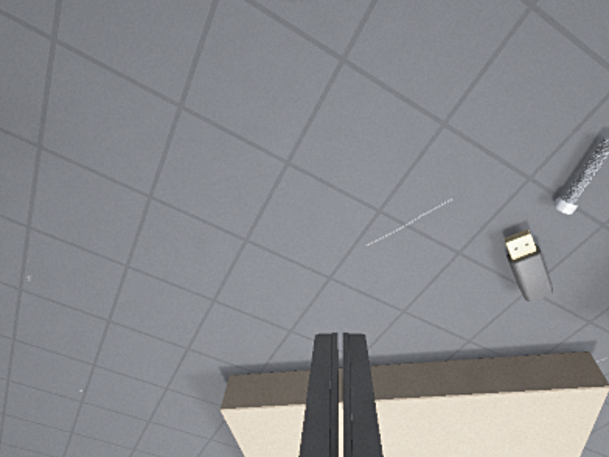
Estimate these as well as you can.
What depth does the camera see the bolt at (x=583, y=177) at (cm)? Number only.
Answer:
17.0
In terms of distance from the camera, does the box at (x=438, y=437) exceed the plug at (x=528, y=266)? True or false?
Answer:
true
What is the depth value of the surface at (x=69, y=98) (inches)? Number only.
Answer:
7.2
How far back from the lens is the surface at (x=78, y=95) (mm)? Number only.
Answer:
181
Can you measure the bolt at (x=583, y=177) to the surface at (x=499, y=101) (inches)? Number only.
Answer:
2.1
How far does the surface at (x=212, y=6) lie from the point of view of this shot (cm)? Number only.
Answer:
15.7
